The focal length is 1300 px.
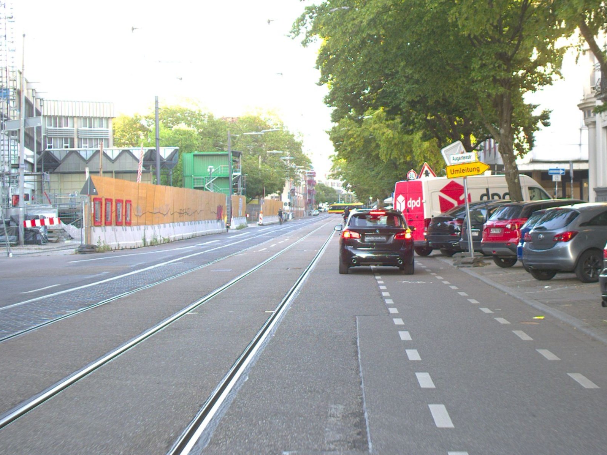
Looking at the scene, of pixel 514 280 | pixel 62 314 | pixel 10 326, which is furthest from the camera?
pixel 514 280

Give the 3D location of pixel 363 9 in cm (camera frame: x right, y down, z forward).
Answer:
(167, -600, 3602)

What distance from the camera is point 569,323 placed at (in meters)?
17.4

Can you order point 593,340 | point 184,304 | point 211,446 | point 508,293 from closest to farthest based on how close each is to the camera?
point 211,446 < point 593,340 < point 184,304 < point 508,293

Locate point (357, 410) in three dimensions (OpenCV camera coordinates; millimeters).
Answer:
(411, 1384, 9912)

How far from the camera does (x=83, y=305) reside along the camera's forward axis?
21546 mm

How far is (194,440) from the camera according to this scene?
343 inches

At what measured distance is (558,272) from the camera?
25.6 meters

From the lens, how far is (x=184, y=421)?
31.0 feet

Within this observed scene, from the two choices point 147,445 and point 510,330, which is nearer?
point 147,445

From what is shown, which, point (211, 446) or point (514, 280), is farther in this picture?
point (514, 280)

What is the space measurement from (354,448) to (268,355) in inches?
206

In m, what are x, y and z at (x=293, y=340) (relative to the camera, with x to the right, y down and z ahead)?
(-0.11, 1.32, 15.34)

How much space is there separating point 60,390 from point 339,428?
3.21 meters

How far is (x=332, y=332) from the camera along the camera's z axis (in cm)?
1627

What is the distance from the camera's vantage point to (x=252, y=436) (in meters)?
8.92

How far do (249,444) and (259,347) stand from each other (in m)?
5.89

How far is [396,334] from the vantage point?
15914 millimetres

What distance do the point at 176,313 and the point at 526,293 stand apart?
6.71 m

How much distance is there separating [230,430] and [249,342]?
19.6 feet

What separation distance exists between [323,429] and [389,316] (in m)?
9.72

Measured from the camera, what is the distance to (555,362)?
13.0m
